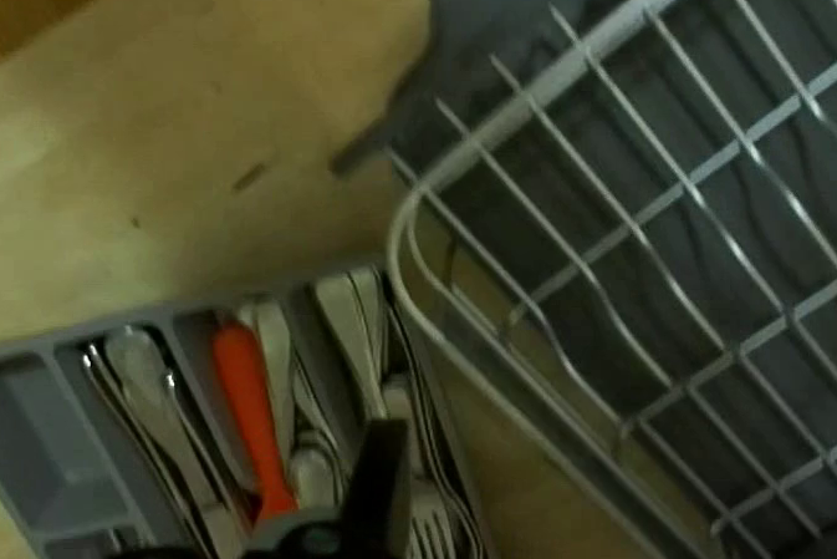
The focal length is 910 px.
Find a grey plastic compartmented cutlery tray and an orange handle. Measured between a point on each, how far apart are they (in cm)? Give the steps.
Grey plastic compartmented cutlery tray: pixel (59, 457), depth ≈ 53.9 cm
Orange handle: pixel (236, 347), depth ≈ 48.5 cm
Gap in the image plane ≈ 13.5 cm
Depth gap = 53.9 - 48.5 = 5.4 cm
Distance = √(gap in the image plane² + depth gap²) = √(13.5² + 5.4²) = 14.5 cm
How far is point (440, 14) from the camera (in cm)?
39.9
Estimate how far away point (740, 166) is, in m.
0.417
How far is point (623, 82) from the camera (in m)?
0.401
